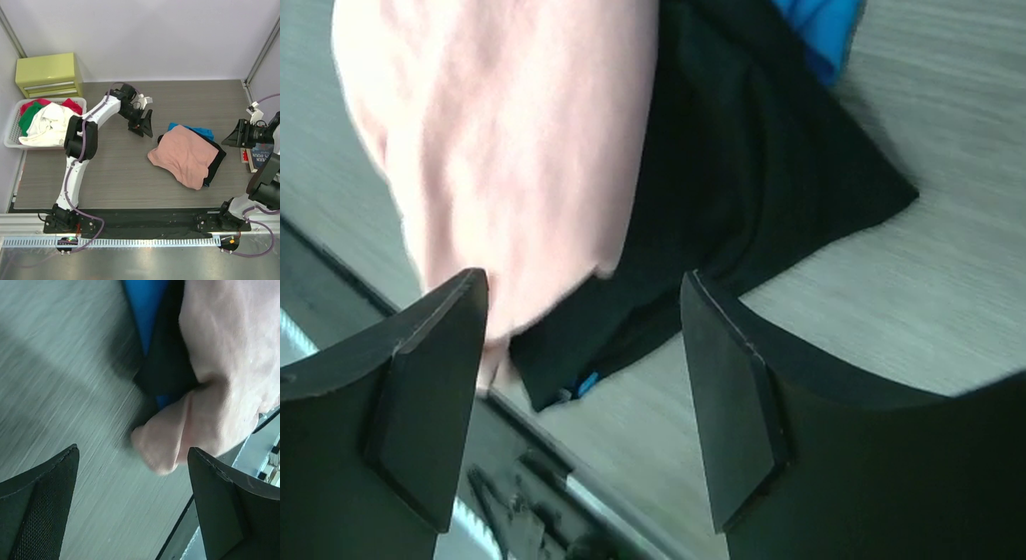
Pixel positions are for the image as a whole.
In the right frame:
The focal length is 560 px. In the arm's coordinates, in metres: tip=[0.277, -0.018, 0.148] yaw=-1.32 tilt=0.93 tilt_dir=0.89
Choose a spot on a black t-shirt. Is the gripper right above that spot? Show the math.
Black t-shirt: pixel (746, 148)
Where the gripper would land: (726, 234)
Offset right in the image ≈ 0.010 m
Offset up in the image ≈ 0.035 m
Image right, in the arm's axes = (cos(yaw), sin(yaw)) = (cos(-1.32), sin(-1.32)) = (0.248, -0.969)
Image up, in the arm's axes = (-sin(yaw), cos(yaw)) = (0.969, 0.248)
Move = offset right * image right + offset up * image up = 0.010 * (0.248, -0.969) + 0.035 * (0.969, 0.248) = (0.036, -0.001) m
New position = tip + move = (0.277, -0.018) + (0.036, -0.001) = (0.313, -0.019) m
Length of the move = sqrt(0.036^2 + (-0.001)^2) = 0.036 m
Lined up (within 0.02 m)? 0.036 >= 0.02, so no
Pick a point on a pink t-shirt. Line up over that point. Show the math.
Pink t-shirt: pixel (504, 63)
Where the gripper would land: (726, 234)
Offset right in the image ≈ -0.095 m
Offset up in the image ≈ 0.068 m
Image right, in the arm's axes = (cos(yaw), sin(yaw)) = (cos(-1.32), sin(-1.32)) = (0.248, -0.969)
Image up, in the arm's axes = (-sin(yaw), cos(yaw)) = (0.969, 0.248)
Move = offset right * image right + offset up * image up = -0.095 * (0.248, -0.969) + 0.068 * (0.969, 0.248) = (0.042, 0.109) m
New position = tip + move = (0.277, -0.018) + (0.042, 0.109) = (0.319, 0.091) m
Length of the move = sqrt(0.042^2 + 0.109^2) = 0.117 m
Already lined up (within 0.02 m)? 0.117 >= 0.02, so no
